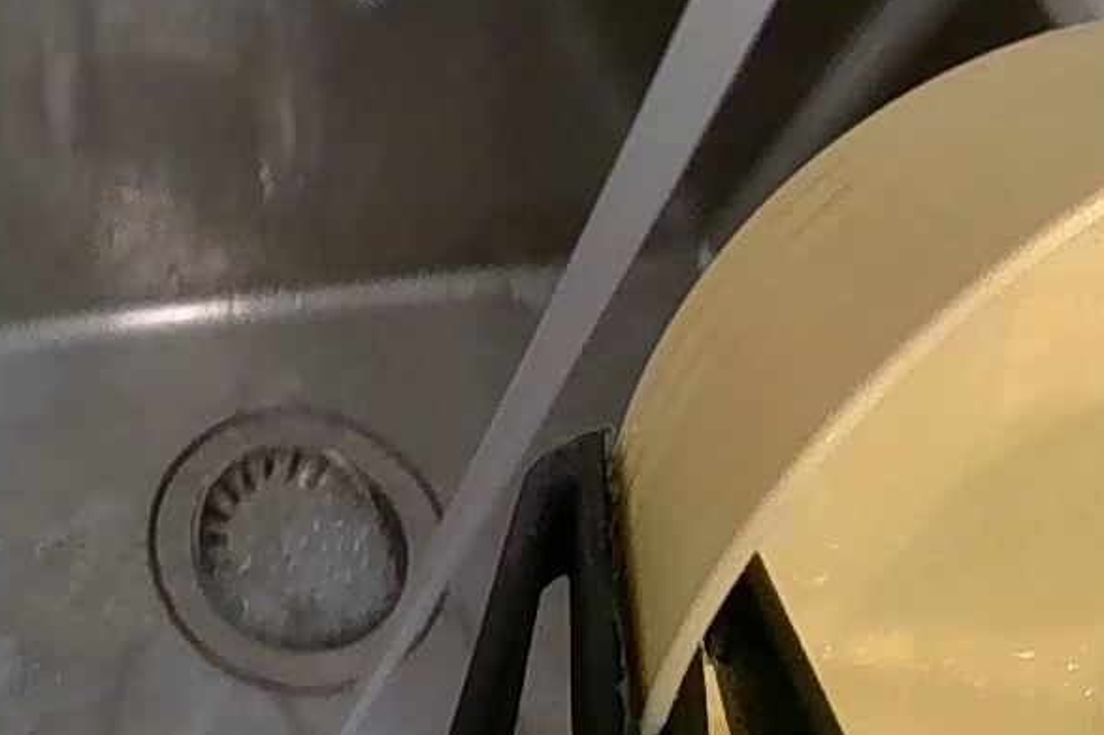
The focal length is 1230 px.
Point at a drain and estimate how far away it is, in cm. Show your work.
Pixel: (294, 507)
Edges: (227, 669), (335, 416)
Apparent size = √((335 - 227)² + (669 - 416)²) = 275 px
True size ≈ 11.3 cm
Depth = focal length · true size / apparent size = 1230 · 11.3 / 275 = 50.5 cm
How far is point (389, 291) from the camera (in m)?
0.521
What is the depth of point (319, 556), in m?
0.480
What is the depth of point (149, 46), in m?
0.371
